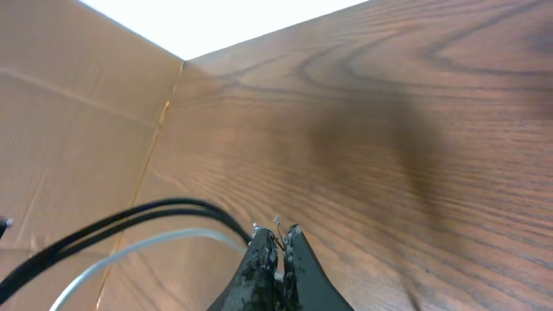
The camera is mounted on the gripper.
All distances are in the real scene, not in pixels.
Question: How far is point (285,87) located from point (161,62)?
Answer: Approx. 0.512 m.

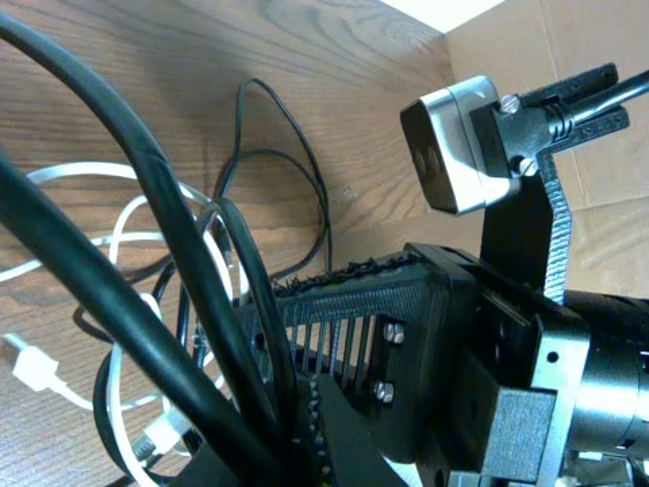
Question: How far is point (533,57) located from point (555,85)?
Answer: Approx. 0.799 m.

